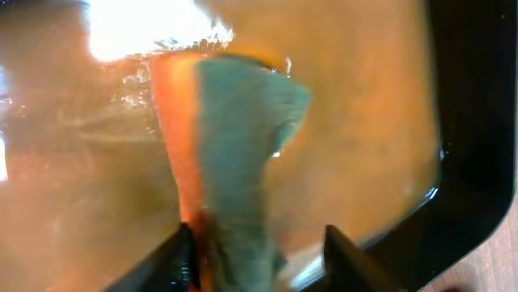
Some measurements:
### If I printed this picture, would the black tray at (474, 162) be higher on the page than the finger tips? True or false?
True.

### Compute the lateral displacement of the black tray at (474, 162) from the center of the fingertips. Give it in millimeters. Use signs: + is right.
123

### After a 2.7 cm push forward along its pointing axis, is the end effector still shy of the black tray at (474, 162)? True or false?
True.

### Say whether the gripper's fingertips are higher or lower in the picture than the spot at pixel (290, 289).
Higher.

